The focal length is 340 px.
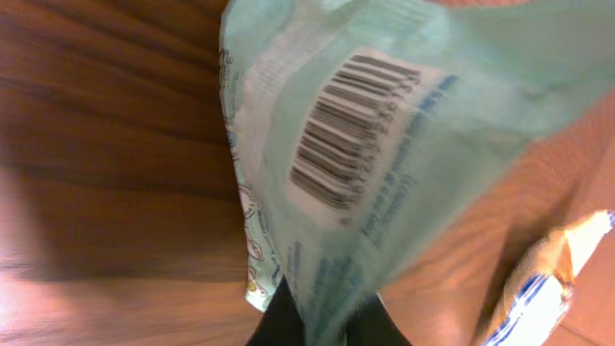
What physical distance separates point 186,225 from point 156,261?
13 mm

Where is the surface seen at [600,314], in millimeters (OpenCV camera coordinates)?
(393, 189, 441)

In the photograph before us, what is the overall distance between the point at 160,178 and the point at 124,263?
0.085 ft

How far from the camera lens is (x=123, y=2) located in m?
0.076

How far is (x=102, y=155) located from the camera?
0.271ft

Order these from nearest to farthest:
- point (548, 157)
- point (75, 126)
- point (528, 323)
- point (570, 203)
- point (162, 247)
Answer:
point (75, 126), point (162, 247), point (528, 323), point (548, 157), point (570, 203)

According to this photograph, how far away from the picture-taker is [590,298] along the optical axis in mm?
446

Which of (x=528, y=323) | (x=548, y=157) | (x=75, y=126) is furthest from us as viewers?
(x=548, y=157)

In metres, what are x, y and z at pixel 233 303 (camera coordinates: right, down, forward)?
(-0.027, 0.048, 0.123)

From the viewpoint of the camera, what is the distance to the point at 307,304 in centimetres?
6.7

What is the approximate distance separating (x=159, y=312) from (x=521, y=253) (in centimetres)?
36.8

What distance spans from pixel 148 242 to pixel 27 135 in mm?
40

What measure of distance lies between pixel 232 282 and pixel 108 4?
0.091 m

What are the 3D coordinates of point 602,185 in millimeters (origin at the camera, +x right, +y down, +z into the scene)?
(418, 19, 465)

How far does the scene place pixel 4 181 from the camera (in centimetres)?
7.3

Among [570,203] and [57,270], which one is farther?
[570,203]

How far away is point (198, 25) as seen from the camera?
8.7 centimetres

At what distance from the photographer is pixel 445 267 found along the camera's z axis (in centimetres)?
23.6

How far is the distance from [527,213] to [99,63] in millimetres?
362

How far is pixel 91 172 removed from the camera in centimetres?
8.2

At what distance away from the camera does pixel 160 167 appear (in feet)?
0.302

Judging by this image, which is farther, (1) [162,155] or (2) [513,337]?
(2) [513,337]

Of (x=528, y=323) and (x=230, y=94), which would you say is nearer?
(x=230, y=94)
